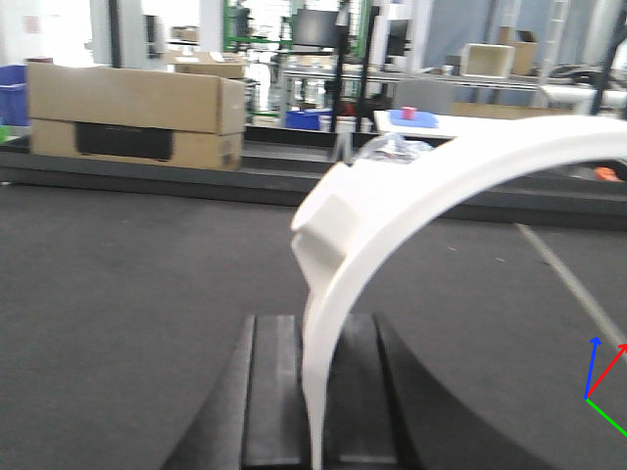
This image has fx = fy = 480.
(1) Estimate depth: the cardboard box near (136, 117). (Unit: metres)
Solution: 1.175m
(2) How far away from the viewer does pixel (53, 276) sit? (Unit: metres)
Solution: 0.809m
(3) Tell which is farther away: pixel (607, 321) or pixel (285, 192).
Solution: Pixel (285, 192)
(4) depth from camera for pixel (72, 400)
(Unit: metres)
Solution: 0.557m
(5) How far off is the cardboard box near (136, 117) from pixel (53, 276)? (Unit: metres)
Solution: 0.500m
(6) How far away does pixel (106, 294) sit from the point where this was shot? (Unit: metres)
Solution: 0.769m
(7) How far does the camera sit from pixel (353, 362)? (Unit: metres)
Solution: 0.089m
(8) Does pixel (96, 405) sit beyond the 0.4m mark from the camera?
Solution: Yes
